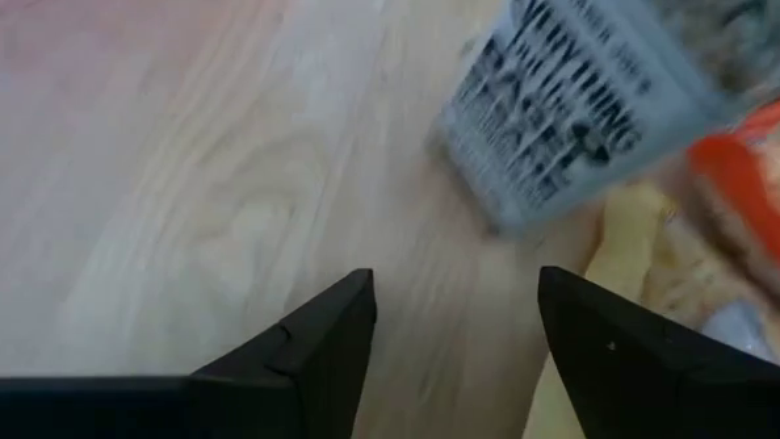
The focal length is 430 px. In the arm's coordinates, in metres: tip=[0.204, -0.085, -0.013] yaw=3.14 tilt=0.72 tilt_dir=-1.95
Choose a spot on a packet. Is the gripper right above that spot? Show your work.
Packet: pixel (738, 216)
Spot straight below the gripper: (452, 281)
Error right in the picture ≈ 0.095 m
Error up in the picture ≈ 0.022 m
Picture right, in the arm's axes = (cos(yaw), sin(yaw)) = (cos(3.14), sin(3.14)) = (-1.000, 0.002)
Picture up, in the arm's axes = (-sin(yaw), cos(yaw)) = (-0.002, -1.000)
Move = error right × picture right + error up × picture up = 0.095 × (-1.000, 0.002) + 0.022 × (-0.002, -1.000) = (-0.095, -0.022) m
New position = tip + move = (0.204, -0.085) + (-0.095, -0.022) = (0.109, -0.107) m
Distance to move = √((-0.095)² + (-0.022)²) = 0.098 m
Lined up (within 0.02 m)? 0.098 ≥ 0.02, so no
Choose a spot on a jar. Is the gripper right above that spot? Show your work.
Jar: pixel (581, 97)
Spot straight below the gripper: (452, 281)
Error right in the picture ≈ 0.009 m
Error up in the picture ≈ 0.028 m
Picture right, in the arm's axes = (cos(yaw), sin(yaw)) = (cos(3.14), sin(3.14)) = (-1.000, 0.002)
Picture up, in the arm's axes = (-sin(yaw), cos(yaw)) = (-0.002, -1.000)
Move = error right × picture right + error up × picture up = 0.009 × (-1.000, 0.002) + 0.028 × (-0.002, -1.000) = (-0.009, -0.028) m
New position = tip + move = (0.204, -0.085) + (-0.009, -0.028) = (0.195, -0.113) m
Distance to move = √((-0.009)² + (-0.028)²) = 0.029 m
Lined up (within 0.02 m)? 0.029 ≥ 0.02, so no
